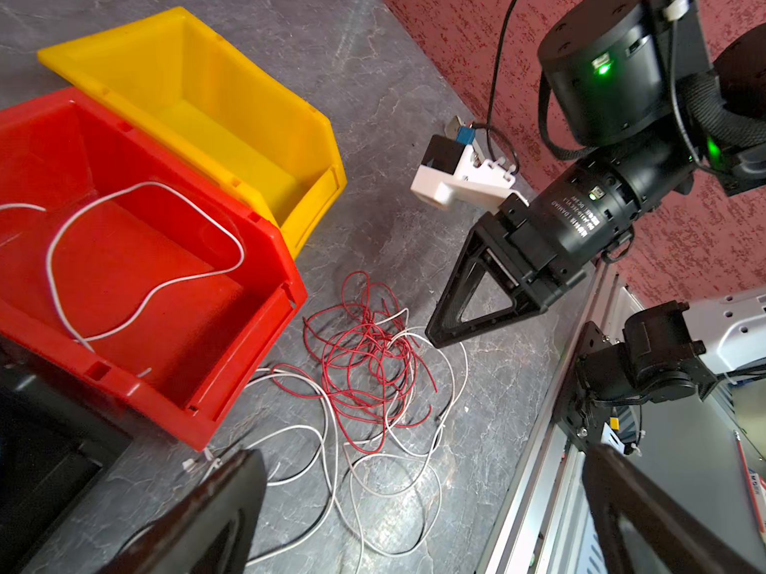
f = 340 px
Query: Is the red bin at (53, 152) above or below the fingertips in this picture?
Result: above
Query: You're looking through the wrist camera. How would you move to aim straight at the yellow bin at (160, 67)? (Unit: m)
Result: 0.219 to the left, 0.104 up
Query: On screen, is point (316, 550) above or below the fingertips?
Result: below
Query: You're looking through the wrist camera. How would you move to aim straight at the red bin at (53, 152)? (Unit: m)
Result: 0.226 to the left, 0.056 up
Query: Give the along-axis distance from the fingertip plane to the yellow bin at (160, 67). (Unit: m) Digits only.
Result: 0.259
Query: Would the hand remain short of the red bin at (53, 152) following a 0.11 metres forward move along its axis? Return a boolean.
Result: true
